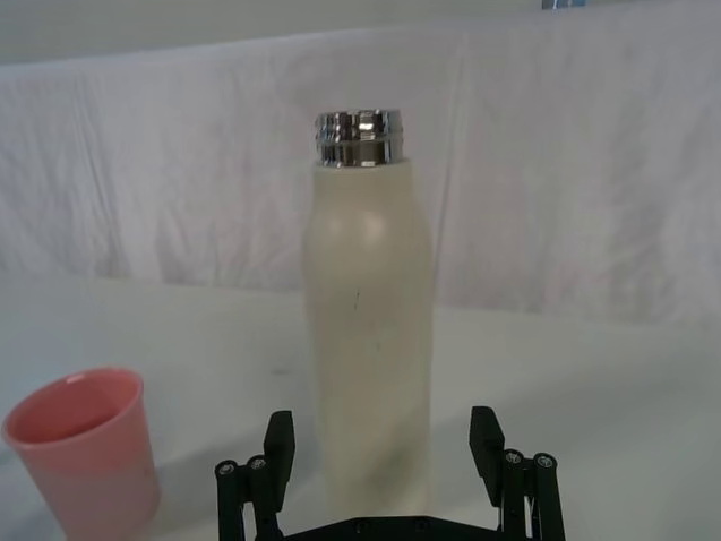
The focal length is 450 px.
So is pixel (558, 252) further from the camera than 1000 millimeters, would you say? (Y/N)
N
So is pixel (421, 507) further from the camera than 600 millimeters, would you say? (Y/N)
N
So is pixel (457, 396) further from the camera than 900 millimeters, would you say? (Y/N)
N
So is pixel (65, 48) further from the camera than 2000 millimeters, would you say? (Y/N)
N
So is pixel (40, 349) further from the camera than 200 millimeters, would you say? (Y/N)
Y
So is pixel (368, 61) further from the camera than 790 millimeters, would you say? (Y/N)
N
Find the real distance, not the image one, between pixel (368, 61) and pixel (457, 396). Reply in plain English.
Somewhere around 379 millimeters.
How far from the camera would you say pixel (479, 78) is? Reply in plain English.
Maybe 481 millimeters.
